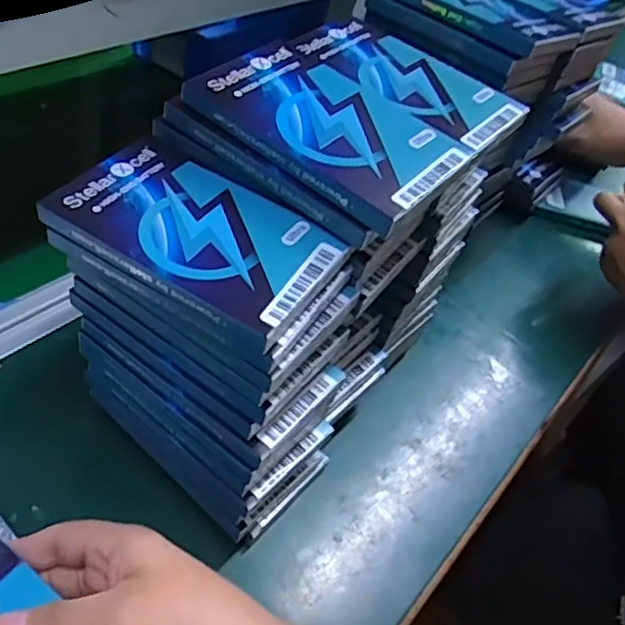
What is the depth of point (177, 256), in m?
0.298
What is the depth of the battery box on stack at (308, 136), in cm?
32.6
